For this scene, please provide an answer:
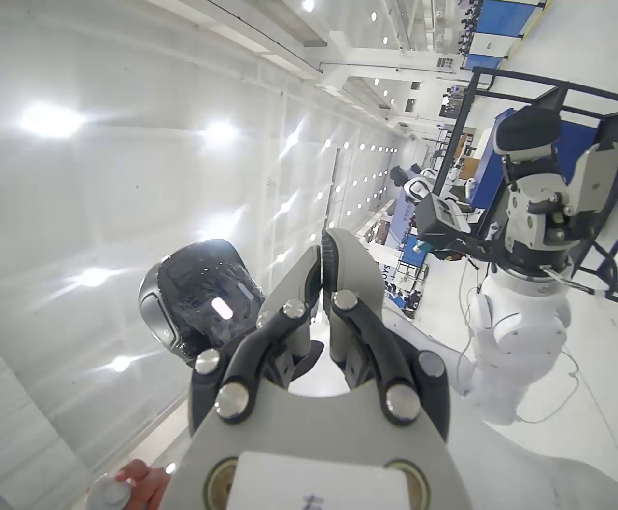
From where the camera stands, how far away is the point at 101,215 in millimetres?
2805

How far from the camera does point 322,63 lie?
474.7cm

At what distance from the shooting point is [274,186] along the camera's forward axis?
4.937m

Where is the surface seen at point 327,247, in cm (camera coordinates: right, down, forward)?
(0.7, 0.2, 11.9)

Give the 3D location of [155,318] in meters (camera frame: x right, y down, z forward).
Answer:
(-0.249, 0.114, 0.346)

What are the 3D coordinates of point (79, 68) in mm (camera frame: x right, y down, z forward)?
(-2553, -1895, 2168)

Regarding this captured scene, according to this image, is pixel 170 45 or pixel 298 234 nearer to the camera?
pixel 170 45

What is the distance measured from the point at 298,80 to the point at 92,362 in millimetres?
6076

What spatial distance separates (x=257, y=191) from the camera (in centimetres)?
459.0

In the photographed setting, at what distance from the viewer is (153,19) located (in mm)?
2512

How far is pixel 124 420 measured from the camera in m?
3.861

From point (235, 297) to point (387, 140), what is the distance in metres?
8.085

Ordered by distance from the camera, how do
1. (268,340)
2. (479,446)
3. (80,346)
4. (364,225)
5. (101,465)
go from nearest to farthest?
(268,340), (479,446), (80,346), (101,465), (364,225)

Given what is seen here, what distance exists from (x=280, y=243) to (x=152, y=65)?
393.3 centimetres

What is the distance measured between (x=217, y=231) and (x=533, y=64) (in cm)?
547.9

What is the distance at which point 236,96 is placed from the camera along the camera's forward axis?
3.679 metres

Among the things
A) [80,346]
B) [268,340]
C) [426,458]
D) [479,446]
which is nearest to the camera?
[426,458]

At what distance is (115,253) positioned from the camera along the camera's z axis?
3.069 m

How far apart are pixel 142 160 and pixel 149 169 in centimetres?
14.2

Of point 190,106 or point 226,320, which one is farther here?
point 190,106

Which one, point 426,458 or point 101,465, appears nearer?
point 426,458

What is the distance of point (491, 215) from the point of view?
1.402 m

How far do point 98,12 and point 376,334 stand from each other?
4.023 metres
